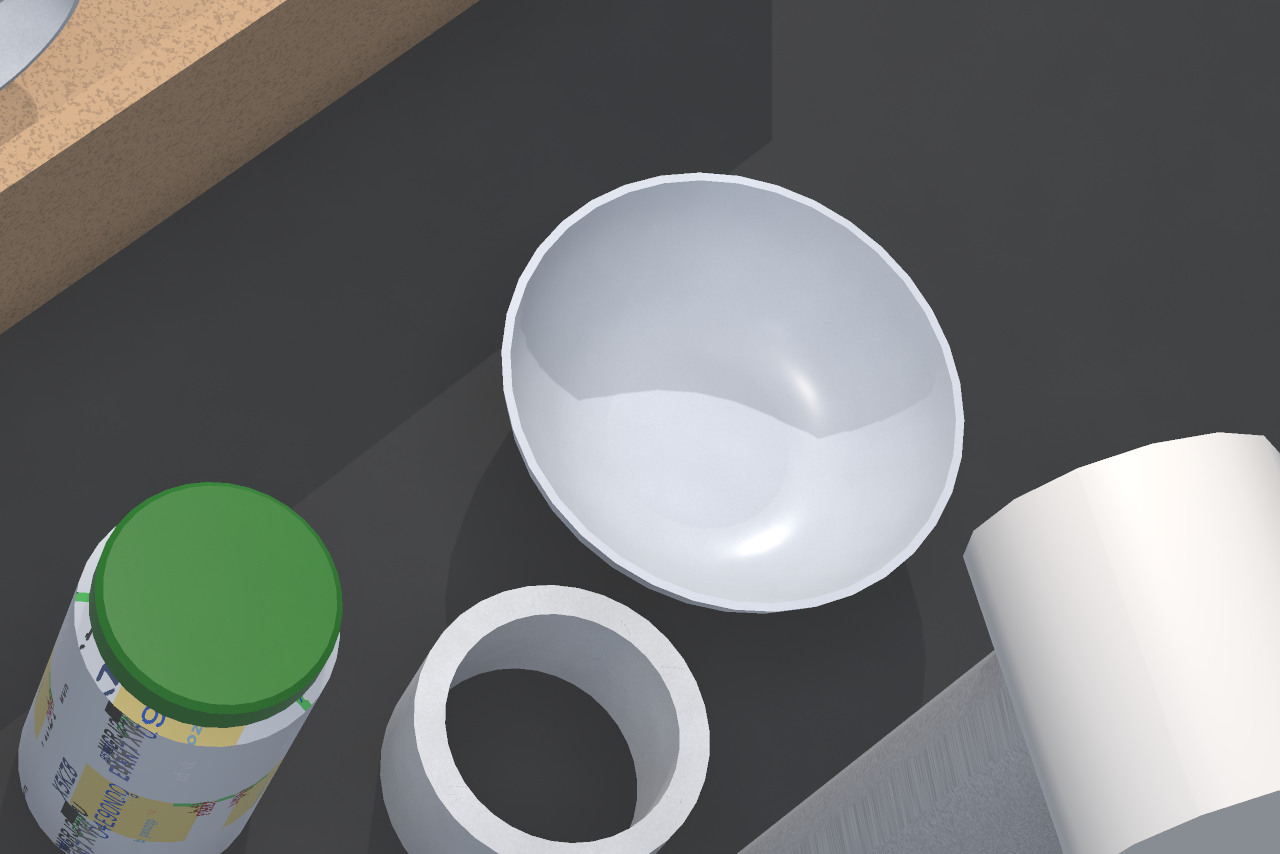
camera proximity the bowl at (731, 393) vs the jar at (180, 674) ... The jar.
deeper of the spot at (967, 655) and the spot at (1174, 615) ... The spot at (967, 655).
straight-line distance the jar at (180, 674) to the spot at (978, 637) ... 0.3 m.
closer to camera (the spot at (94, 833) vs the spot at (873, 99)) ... The spot at (94, 833).
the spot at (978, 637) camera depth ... 1.2 m.
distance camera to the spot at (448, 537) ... 1.2 m.
